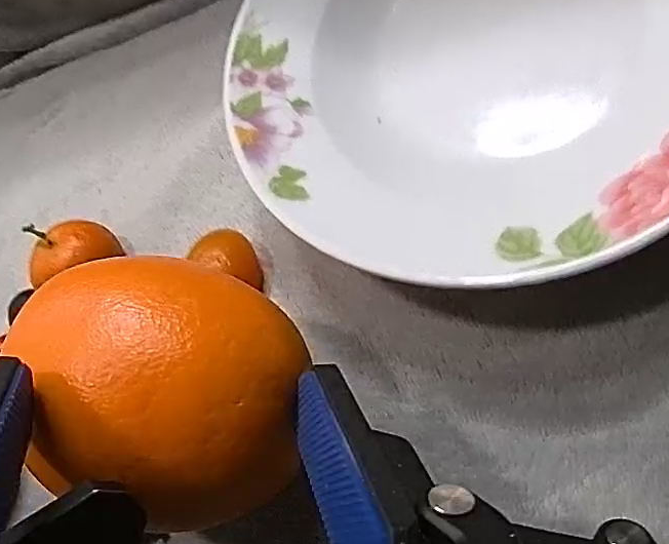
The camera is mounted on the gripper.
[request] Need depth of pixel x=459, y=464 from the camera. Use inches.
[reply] Roughly 5.6 inches
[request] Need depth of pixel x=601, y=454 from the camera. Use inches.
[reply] Roughly 5.0 inches
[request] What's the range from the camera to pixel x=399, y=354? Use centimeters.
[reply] Roughly 16.3 centimeters
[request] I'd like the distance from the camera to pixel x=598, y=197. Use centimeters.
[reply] Roughly 13.2 centimeters
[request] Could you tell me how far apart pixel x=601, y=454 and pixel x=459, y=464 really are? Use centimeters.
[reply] Roughly 3.4 centimeters
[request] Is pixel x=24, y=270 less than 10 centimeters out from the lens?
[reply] No
